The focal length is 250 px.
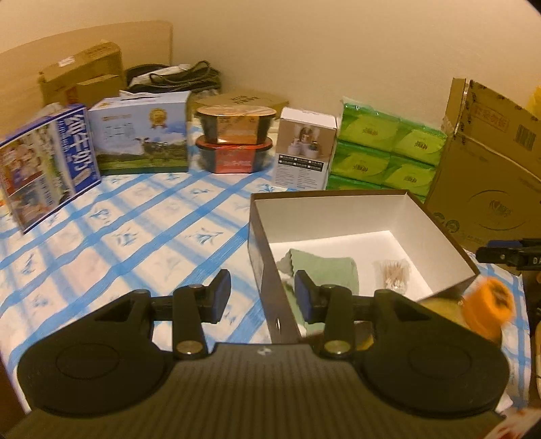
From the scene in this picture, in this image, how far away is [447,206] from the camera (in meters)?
0.510

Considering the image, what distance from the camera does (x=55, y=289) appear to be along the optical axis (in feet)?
1.053

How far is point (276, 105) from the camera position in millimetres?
1070

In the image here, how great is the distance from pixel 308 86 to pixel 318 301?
1.188 m

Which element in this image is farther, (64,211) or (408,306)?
(64,211)

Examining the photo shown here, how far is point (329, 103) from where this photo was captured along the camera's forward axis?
1.071m

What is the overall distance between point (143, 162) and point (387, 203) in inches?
24.45

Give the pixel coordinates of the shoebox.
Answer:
[256, 236]

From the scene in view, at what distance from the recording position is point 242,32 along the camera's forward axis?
1.079 meters

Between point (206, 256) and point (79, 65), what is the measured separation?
1.104 metres

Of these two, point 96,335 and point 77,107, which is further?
point 77,107

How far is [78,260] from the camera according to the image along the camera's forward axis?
0.383 meters

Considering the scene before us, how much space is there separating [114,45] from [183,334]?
55.34 inches

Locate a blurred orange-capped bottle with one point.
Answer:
[487,309]

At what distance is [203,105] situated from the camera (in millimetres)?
979

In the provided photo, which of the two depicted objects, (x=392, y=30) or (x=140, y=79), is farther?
(x=140, y=79)

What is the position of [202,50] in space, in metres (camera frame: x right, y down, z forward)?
(-0.369, -0.979, 1.253)

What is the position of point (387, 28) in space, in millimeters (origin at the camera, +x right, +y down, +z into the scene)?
(514, -773, 743)

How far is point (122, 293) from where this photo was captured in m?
0.351
